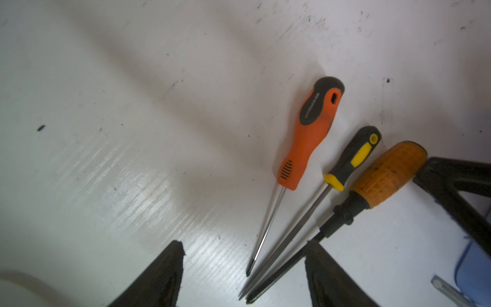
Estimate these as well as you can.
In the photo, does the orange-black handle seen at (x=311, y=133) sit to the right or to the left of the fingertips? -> Right
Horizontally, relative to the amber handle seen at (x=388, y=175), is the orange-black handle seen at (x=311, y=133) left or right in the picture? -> Left
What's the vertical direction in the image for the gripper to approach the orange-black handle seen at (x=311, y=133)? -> Up
